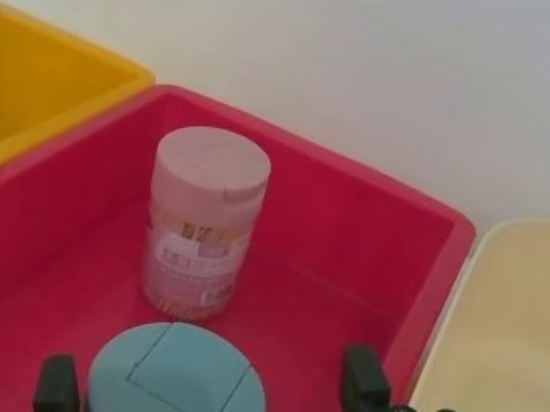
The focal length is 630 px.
### In terms of distance to the camera, which is greater: the surface at (435, 249) or the surface at (422, 298)?
surface at (435, 249)

### In terms of distance to the camera, which is greater: the surface at (236, 143) or the surface at (143, 122)?
surface at (143, 122)

### In terms of distance to the camera, which is greater: the surface at (236, 311) or the surface at (268, 36)?
surface at (268, 36)

### Give me the range from the camera to the surface at (31, 318). In cm, please. Just the number.
27.3

### Measure the surface at (435, 249) to the surface at (268, 36), straight line. In cm, please. Just the number.
18.3

